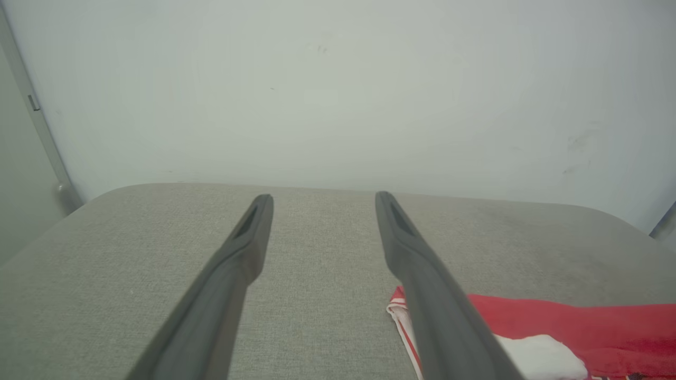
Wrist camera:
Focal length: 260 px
- Give me the range from the camera to the garment at <555, 328>.
- 261 millimeters
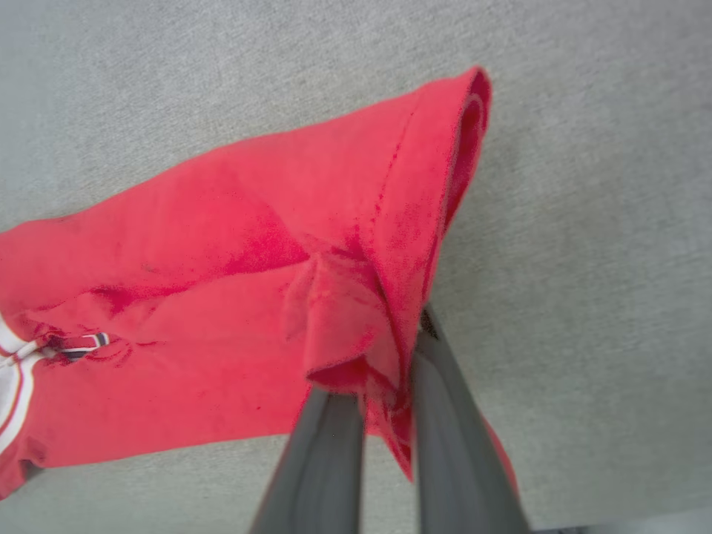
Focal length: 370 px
- Give me the range from the camera to the garment at <207, 296>.
- 185 millimeters
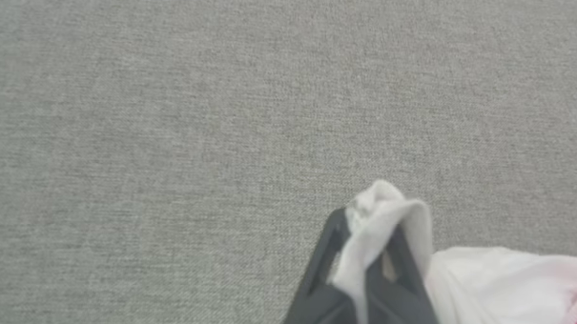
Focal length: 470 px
- Give me the range from the camera to pixel <167, 246>.
- 171 millimeters
